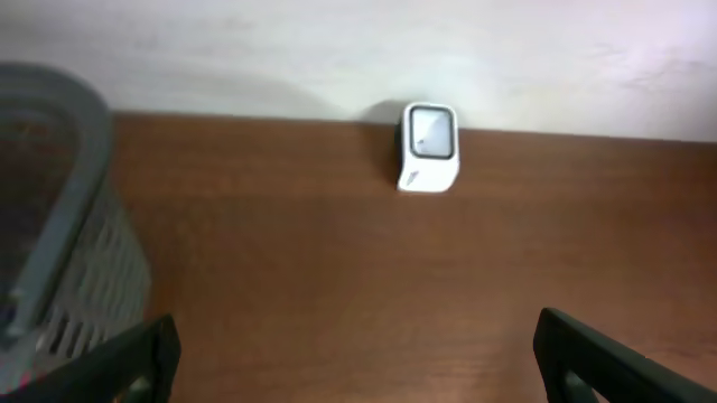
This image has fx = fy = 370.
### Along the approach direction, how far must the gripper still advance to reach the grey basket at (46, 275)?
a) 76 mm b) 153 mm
a)

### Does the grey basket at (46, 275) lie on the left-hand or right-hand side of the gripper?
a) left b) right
a)

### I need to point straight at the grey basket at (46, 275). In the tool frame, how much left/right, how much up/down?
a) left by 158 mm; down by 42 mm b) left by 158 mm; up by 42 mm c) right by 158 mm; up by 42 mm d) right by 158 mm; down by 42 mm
a)

